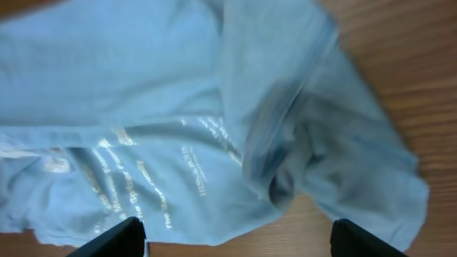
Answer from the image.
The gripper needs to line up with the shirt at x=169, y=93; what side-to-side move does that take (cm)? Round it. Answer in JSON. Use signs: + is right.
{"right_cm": -7}
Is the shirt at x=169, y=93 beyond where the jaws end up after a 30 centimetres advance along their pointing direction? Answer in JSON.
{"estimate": false}
